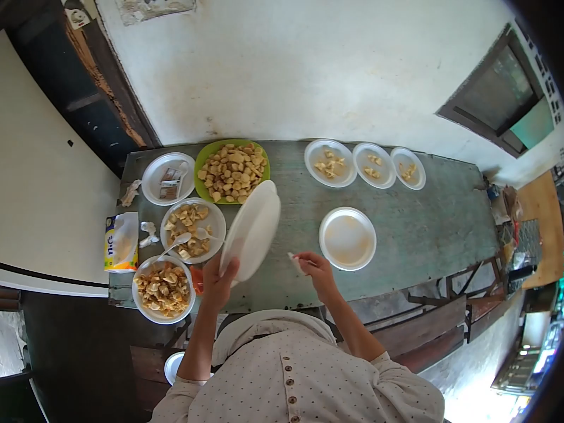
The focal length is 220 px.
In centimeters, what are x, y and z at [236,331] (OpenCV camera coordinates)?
(-9.3, 26.6, 41.7)

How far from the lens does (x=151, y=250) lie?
0.581 metres

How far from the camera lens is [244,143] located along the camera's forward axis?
2.417ft

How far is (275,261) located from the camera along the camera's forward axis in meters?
0.634

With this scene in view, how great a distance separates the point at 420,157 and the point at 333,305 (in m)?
0.878

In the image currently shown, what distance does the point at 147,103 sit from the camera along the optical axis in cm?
49.9

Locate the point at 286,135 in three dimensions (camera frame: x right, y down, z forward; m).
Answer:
(0.020, -0.277, 0.761)

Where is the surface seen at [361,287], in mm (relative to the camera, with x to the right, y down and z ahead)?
(269, 246, 651)

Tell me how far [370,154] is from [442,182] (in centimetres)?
45.0

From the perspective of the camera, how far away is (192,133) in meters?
0.678

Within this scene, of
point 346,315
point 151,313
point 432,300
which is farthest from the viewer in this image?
point 432,300

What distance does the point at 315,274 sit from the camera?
0.415 m

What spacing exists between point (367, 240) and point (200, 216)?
0.551 m

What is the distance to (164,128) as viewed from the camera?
625 mm

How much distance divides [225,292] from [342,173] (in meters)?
0.613

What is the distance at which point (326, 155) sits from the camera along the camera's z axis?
784 millimetres

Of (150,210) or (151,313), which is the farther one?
(150,210)

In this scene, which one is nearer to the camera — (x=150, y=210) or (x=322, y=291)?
(x=322, y=291)

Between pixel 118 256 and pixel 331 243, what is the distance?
0.657 metres

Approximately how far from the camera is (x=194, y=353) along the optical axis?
30.1 centimetres

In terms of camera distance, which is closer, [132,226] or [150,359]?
[132,226]

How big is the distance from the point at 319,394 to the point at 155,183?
2.453 feet

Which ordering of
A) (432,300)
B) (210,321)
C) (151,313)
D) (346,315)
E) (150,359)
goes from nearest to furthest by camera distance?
(210,321)
(346,315)
(151,313)
(150,359)
(432,300)
